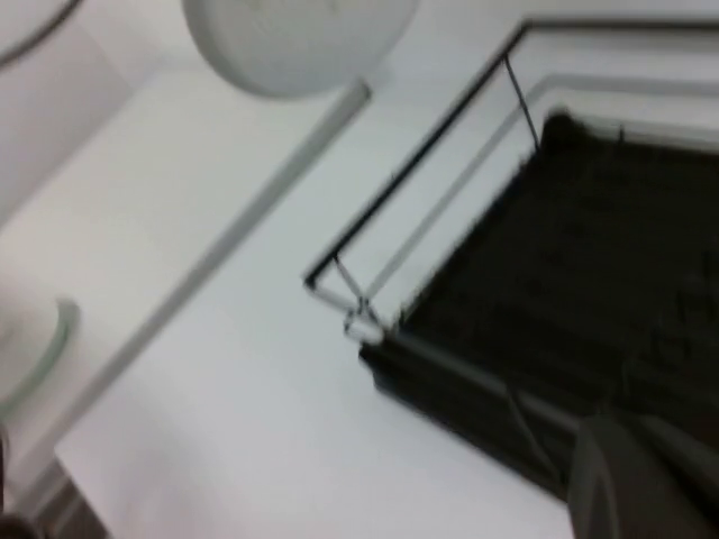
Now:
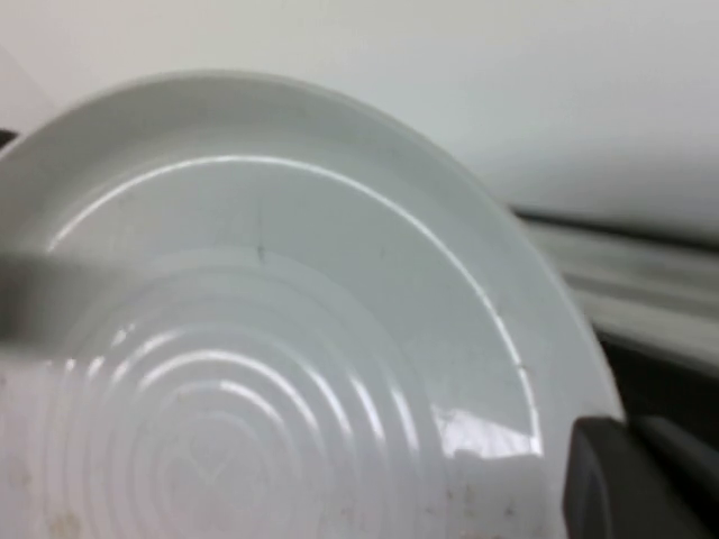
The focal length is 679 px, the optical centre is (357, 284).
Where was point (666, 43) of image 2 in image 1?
out of view
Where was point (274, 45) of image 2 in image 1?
out of view
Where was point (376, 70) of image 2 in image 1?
out of view
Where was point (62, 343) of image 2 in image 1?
out of view
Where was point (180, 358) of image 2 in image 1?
out of view
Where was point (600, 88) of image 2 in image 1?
out of view
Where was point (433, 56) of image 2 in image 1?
out of view
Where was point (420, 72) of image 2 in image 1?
out of view
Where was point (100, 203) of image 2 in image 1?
out of view
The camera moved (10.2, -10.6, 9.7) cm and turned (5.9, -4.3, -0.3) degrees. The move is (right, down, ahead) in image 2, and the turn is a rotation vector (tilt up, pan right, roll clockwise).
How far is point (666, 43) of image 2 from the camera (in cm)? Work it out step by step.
Match in image 1: out of view, so can't triangulate
Depth ≈ 37.3 cm
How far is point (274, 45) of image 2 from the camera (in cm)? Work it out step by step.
Match in image 1: out of view, so can't triangulate
Depth ≈ 59.1 cm
